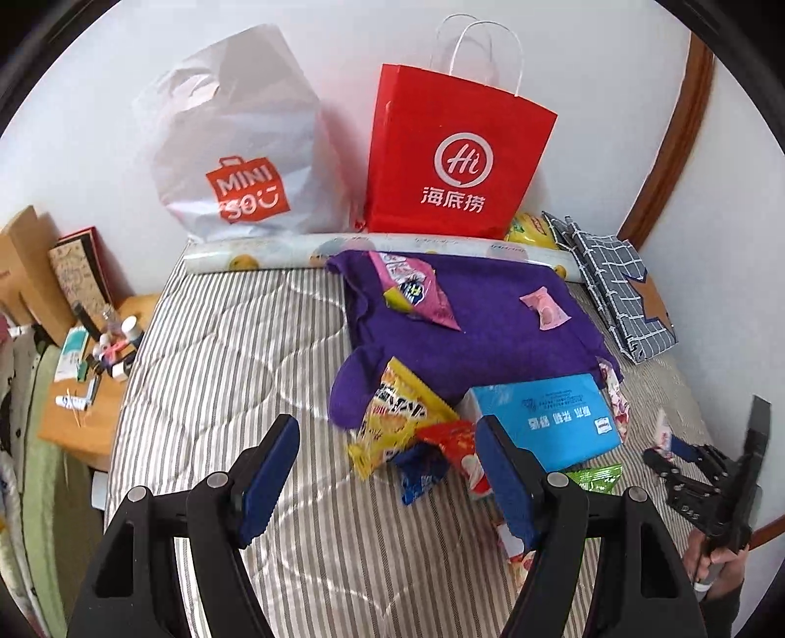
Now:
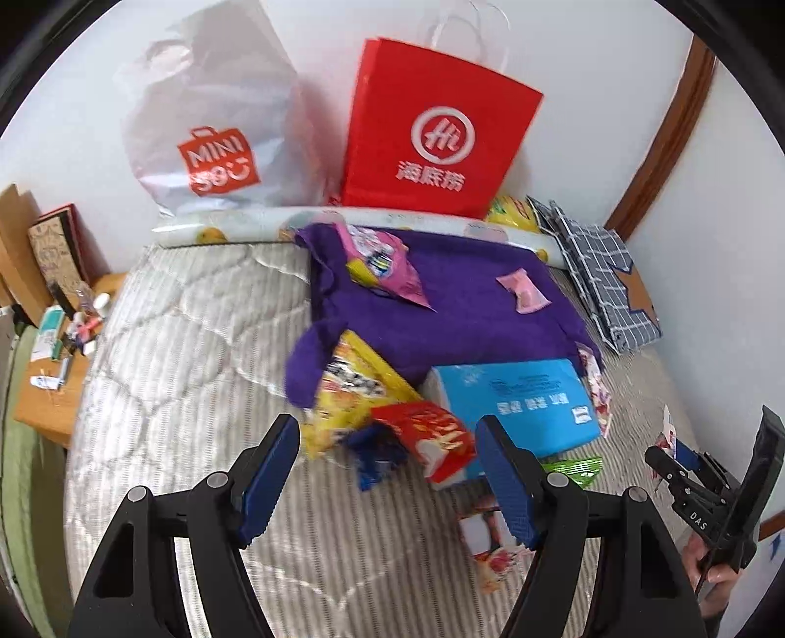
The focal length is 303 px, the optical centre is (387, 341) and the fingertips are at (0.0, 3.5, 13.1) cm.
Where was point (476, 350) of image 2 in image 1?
[505, 369]
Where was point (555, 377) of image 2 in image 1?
[578, 391]
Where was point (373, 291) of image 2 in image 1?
[406, 316]
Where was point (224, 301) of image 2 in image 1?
[261, 327]
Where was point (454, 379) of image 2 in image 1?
[488, 398]
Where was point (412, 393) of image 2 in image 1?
[451, 413]
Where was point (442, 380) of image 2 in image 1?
[478, 400]
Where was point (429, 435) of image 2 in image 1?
[471, 451]
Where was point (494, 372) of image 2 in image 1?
[524, 390]
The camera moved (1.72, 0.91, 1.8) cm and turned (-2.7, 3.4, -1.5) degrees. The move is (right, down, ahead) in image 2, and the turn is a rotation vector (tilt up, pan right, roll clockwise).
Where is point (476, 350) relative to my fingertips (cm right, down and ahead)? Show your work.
In image 1: (505, 369)
Lens distortion: small
Corrected for the turn = (505, 369) rotated by (2.7, -3.4, 1.5) degrees = (484, 357)
Shift in x = 484 - 476 = 8 px, too small to triangulate
Estimated depth ≈ 31.0 cm
Right of the camera ≈ 9.5 cm
Down from the camera ≈ 1.0 cm
From the fingertips = (right, down, depth) - fingertips = (9.5, 1.0, 31.0) - (0.0, 3.5, 13.1) = (9.5, -2.5, 17.9) cm
Between the fingers? no
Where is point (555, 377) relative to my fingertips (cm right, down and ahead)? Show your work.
In image 1: (578, 391)
Lens distortion: too large to triangulate
Estimated depth ≈ 23.8 cm
Right of the camera ≈ 14.9 cm
Down from the camera ≈ 3.2 cm
From the fingertips = (right, down, depth) - fingertips = (14.9, 3.2, 23.8) - (0.0, 3.5, 13.1) = (14.9, -0.3, 10.7) cm
Between the fingers? no
